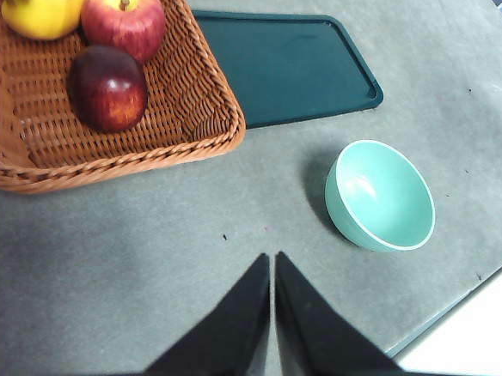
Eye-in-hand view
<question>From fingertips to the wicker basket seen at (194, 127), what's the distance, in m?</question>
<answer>About 0.262 m</answer>
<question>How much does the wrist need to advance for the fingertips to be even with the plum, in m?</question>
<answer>About 0.190 m</answer>
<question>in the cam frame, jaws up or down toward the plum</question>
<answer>Up</answer>
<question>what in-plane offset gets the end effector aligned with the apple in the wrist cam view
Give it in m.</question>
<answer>Left: 0.124 m, then up: 0.077 m</answer>
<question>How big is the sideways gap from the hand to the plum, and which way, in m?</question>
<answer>Left: 0.123 m</answer>
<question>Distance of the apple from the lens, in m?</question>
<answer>About 0.324 m</answer>
